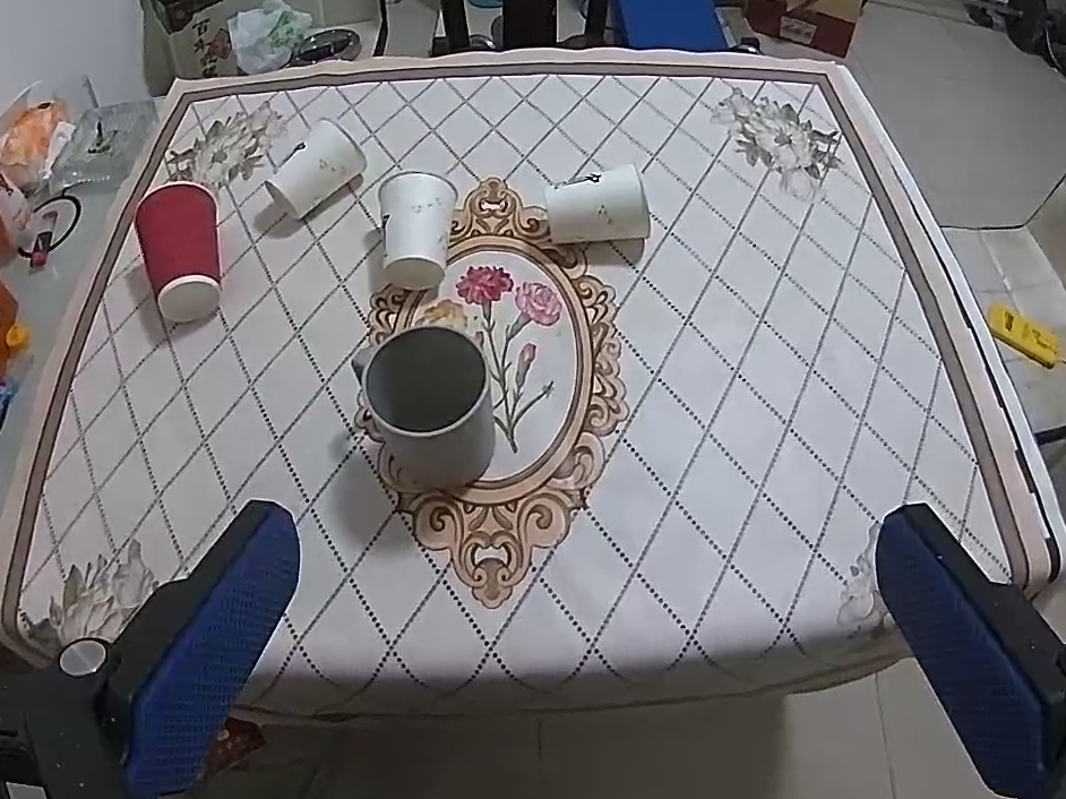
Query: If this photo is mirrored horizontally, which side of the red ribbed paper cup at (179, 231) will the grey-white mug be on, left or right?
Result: left
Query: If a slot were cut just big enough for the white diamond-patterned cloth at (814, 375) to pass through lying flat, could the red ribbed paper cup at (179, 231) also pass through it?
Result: yes
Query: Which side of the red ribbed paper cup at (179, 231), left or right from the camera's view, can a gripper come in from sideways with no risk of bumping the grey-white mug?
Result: left
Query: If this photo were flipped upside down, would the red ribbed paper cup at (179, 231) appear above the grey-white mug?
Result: no
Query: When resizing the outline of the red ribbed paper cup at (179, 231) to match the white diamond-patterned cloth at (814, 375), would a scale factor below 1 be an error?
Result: yes
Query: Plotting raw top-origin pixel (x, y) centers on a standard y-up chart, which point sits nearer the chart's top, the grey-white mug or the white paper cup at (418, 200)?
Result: the grey-white mug
